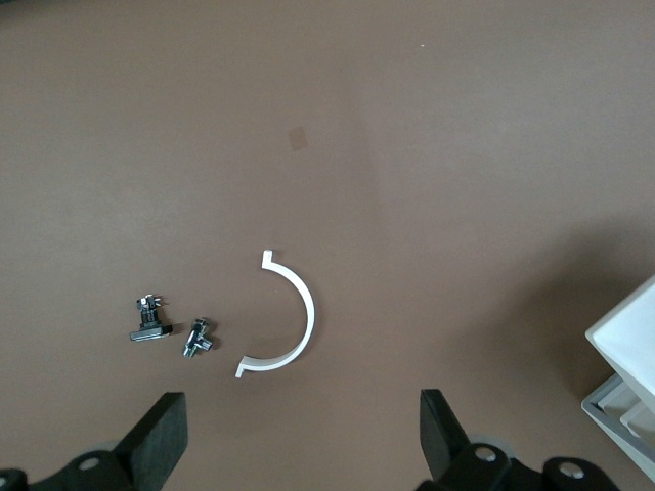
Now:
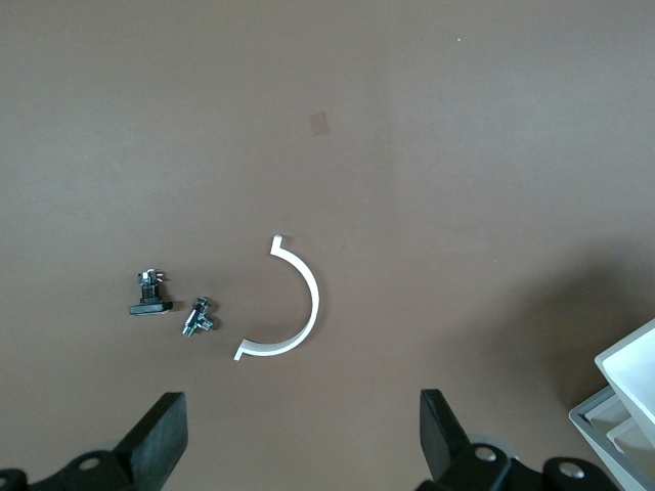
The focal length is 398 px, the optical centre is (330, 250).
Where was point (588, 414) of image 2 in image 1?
[601, 402]
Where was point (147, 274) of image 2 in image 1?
[146, 300]
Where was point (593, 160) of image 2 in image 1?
[568, 145]
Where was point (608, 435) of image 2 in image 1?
[621, 420]
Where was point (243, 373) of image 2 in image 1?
[245, 391]
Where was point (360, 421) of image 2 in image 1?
[368, 431]
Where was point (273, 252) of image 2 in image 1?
[265, 266]
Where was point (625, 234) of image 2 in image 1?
[612, 215]
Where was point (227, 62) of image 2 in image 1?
[206, 91]
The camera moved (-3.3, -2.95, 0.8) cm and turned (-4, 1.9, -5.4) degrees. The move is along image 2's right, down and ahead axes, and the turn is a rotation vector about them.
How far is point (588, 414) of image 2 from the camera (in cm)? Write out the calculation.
Same point in image 1: (601, 402)
Lens distortion: small
Corrected for the turn = (601, 402) rotated by (4, -1.9, 5.4) degrees = (562, 391)
Disparity in x = 562 - 588 = -26 px
Pixels from centre = 562 - 330 = 232 px
Depth = (focal length * move right - pixels from centre * move ahead) / disparity = (398 * (-3.3) - 232 * 0.8) / (-26) = (-1313.4 - 185.6) / (-26) = -1499 / (-26) = 57.7 cm
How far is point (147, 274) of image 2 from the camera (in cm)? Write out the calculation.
Same point in image 1: (146, 300)
Lens distortion: small
Corrected for the turn = (146, 300) rotated by (4, -1.9, 5.4) degrees = (128, 254)
Disparity in y = 254 - 274 = -20 px
Pixels from centre = 254 - 250 = 4 px
Depth = (focal length * move down - pixels from centre * move ahead) / disparity = (398 * (-2.95) - 4 * 0.8) / (-20) = (-1174.1 - 3.2) / (-20) = -1177.3 / (-20) = 58.9 cm
